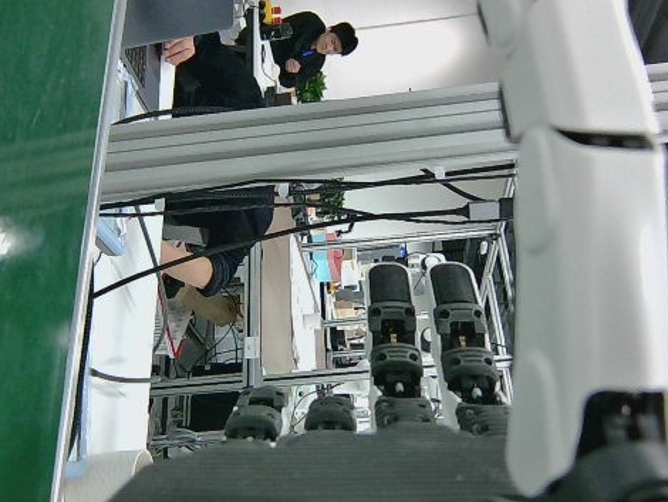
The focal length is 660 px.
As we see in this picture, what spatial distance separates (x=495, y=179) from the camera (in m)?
0.665

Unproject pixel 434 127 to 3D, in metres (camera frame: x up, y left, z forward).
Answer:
(0.101, -0.082, 0.540)

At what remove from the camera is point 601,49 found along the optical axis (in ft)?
0.243

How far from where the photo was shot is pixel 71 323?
32.4 centimetres

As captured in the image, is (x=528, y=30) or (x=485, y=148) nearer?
(x=528, y=30)

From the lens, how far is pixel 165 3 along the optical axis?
1191 mm

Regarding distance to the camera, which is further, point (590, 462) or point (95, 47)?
point (95, 47)

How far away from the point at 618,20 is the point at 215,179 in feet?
1.619

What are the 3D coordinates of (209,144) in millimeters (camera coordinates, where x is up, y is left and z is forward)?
(90, 104, 554)

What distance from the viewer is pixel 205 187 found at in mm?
555

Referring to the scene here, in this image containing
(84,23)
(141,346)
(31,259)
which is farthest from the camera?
(141,346)

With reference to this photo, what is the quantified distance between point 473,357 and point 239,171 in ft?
1.232

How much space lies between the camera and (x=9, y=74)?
28.3 centimetres

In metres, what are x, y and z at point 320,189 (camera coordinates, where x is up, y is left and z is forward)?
(0.056, 0.012, 0.607)

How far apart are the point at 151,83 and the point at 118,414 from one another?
2.167ft

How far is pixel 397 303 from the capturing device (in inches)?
9.02

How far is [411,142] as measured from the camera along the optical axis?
0.541m

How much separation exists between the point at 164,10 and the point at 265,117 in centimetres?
74.0

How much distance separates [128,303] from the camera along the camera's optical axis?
1097 millimetres

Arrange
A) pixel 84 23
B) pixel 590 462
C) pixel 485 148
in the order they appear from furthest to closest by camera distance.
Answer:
1. pixel 485 148
2. pixel 84 23
3. pixel 590 462
